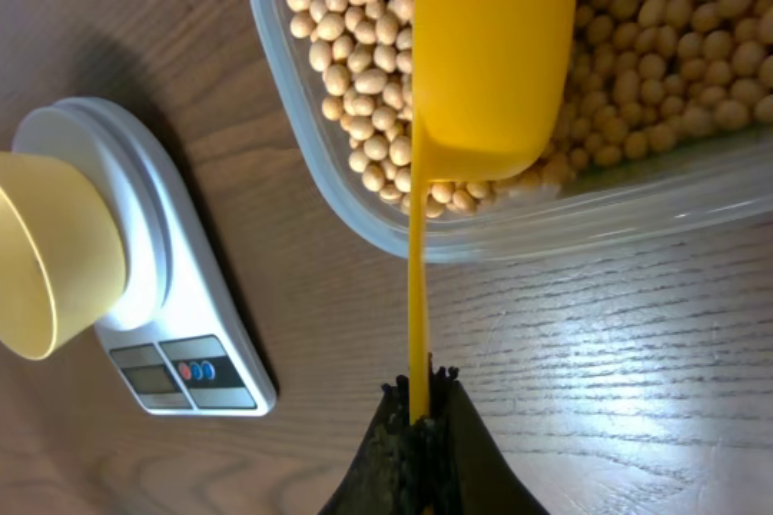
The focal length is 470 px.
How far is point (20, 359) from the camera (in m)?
0.511
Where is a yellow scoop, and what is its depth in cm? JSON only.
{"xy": [493, 43], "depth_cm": 9.7}
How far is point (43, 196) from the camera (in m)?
0.226
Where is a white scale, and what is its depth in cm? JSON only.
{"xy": [172, 334], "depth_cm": 29.5}
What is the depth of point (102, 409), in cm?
44.3
